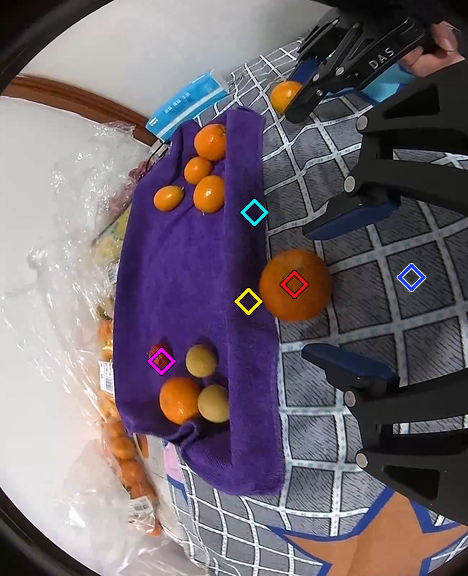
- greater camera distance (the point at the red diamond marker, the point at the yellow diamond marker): The point at the yellow diamond marker.
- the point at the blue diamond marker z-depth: 10 cm.
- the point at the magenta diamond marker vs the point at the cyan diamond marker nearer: The point at the cyan diamond marker.
